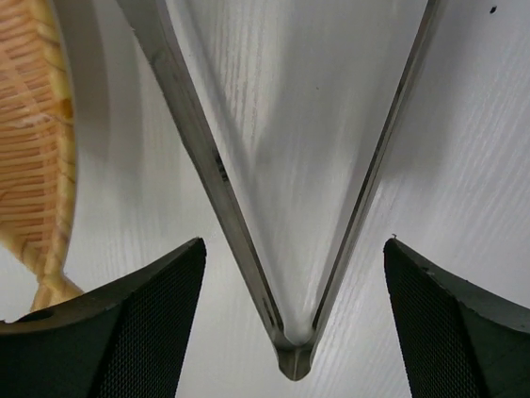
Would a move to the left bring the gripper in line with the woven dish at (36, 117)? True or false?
true
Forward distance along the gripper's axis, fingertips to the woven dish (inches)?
2.2 inches
